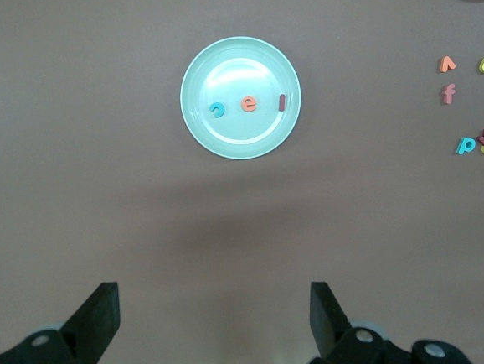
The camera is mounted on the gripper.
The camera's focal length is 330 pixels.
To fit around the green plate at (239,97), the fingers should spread 19.8 cm.
